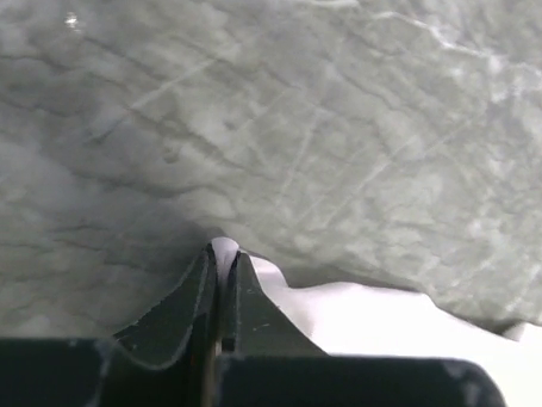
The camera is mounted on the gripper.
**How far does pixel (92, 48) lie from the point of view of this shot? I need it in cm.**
11.4 centimetres

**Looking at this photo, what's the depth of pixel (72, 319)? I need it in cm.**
13.6 centimetres

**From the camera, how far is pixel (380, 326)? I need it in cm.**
19.6 centimetres

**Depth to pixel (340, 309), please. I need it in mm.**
181 millimetres

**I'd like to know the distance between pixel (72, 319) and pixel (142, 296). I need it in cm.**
2.2 centimetres

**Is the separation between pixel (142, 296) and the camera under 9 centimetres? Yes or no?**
No

